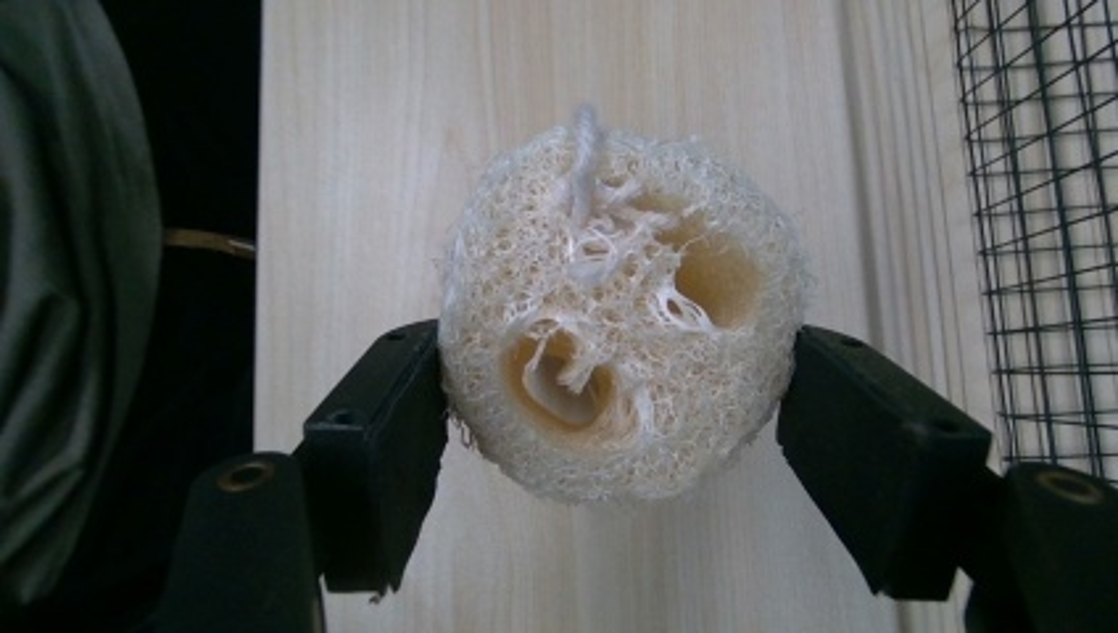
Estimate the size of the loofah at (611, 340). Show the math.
Actual size ≈ 5.6 cm
Edges: (562, 496), (673, 144)
Size in the image = √((673 - 562)² + (496 - 144)²) = 369 px
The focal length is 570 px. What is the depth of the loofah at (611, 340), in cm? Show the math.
Depth = focal length · actual size / size in the image = 570 · 5.6 / 369 = 8.7 cm
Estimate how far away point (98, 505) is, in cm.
27.0
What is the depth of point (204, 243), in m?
0.310
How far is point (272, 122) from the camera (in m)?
0.205
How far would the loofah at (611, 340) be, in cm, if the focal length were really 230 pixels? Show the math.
Depth = focal length · actual size / size in the image = 230 · 5.6 / 369 = 3.5 cm
